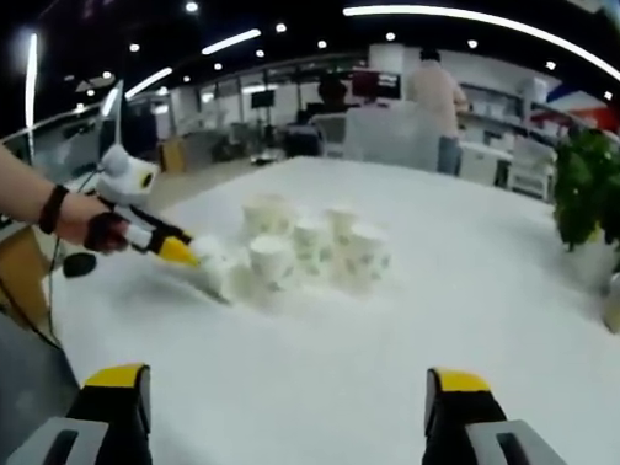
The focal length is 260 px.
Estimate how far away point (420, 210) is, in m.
0.576
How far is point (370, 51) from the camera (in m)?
3.650
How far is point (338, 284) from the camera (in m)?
0.352
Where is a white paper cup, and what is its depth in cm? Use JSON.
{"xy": [273, 263], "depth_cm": 28.8}
